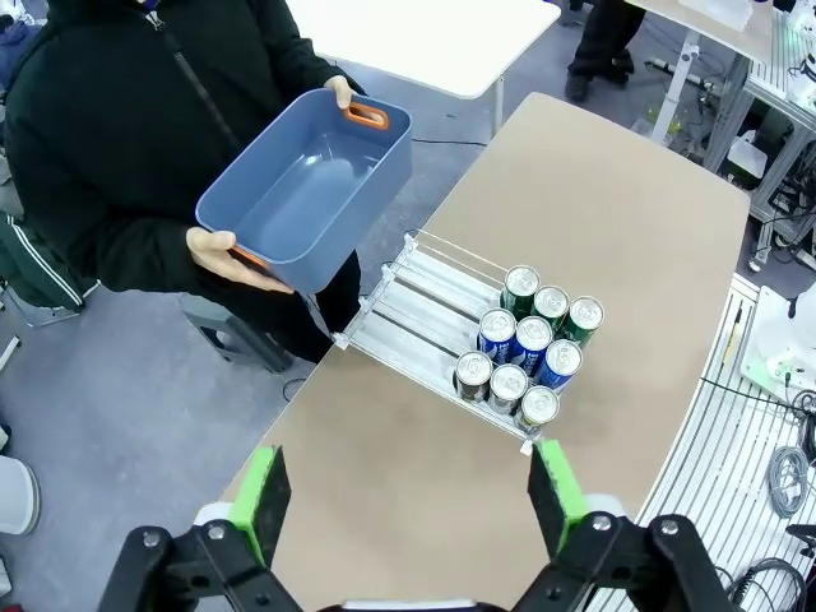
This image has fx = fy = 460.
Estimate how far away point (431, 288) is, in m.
0.824
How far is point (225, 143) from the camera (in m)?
0.617
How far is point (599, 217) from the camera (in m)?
0.853
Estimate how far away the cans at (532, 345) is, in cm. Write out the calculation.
Real size ≈ 4.7 cm
Edges: (515, 337), (545, 351)
Size in the image = √((545 − 515)² + (351 − 337)²) = 33 px
Depth = focal length × real size / size in the image = 460 × 4.7 / 33 = 65.5 cm
